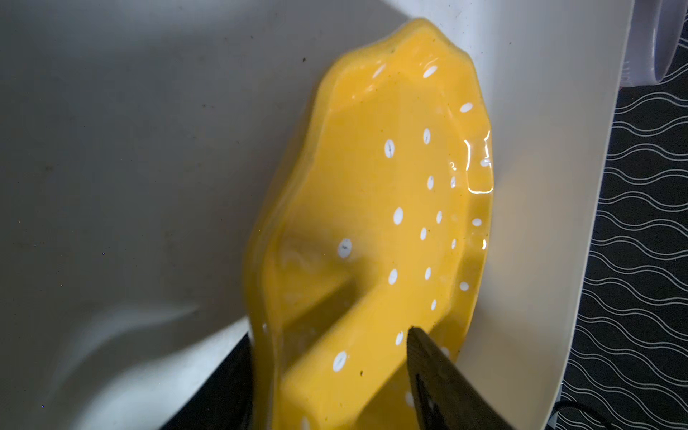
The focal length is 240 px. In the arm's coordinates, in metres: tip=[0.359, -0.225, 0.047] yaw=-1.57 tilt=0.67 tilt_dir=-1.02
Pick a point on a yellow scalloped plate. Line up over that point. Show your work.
Yellow scalloped plate: at (364, 263)
Spot straight below the gripper: (329, 334)
Gap right in the image ≈ 0.020 m
Gap up in the image ≈ 0.024 m
Image right, in the arm's axes = (cos(yaw), sin(yaw)) = (cos(-1.57), sin(-1.57)) = (0.001, -1.000)
Image up, in the arm's axes = (-sin(yaw), cos(yaw)) = (1.000, 0.001)
Move = gap right × image right + gap up × image up = 0.020 × (0.001, -1.000) + 0.024 × (1.000, 0.001) = (0.024, -0.020) m
Goal = tip + move = (0.359, -0.225) + (0.024, -0.020) = (0.383, -0.245) m
Length of the move = √(0.024² + (-0.020)²) = 0.031 m
Already lined up (within 0.02 m)? 0.031 ≥ 0.02, so no
